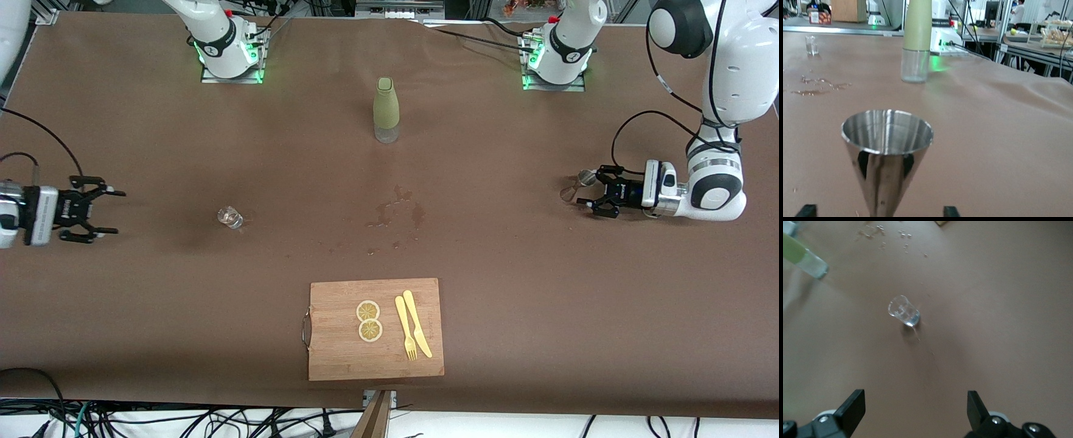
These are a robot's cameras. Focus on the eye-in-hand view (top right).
The TCP must translate sideways to align with the steel jigger @ x=885, y=174, by 0.006 m to the right.
The distance between the camera and the steel jigger @ x=885, y=174 comes out to 0.113 m.
